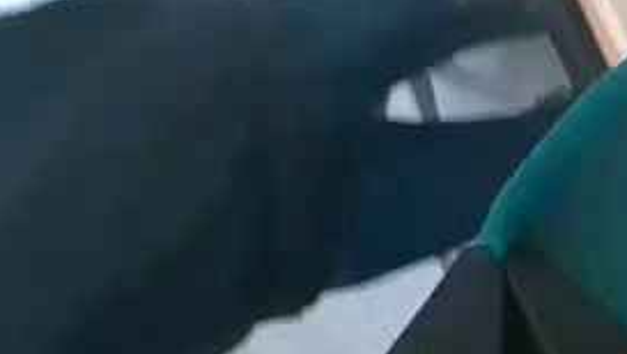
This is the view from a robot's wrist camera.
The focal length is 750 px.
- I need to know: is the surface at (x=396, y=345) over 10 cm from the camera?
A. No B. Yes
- A. No
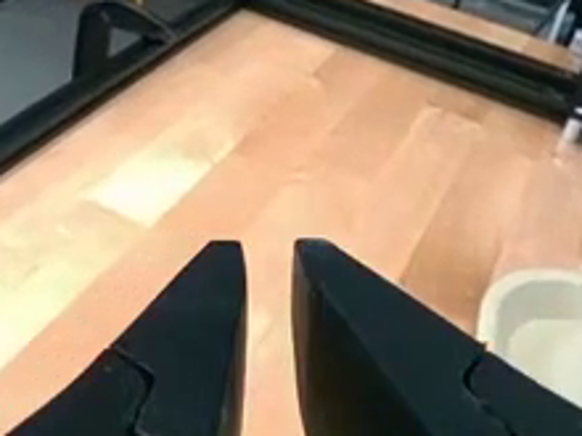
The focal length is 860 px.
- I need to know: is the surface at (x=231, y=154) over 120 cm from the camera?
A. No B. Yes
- A. No
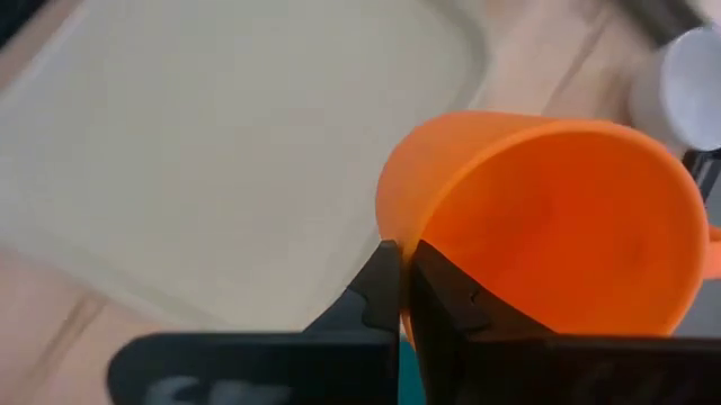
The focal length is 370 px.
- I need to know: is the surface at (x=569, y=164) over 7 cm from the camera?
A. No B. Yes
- B. Yes
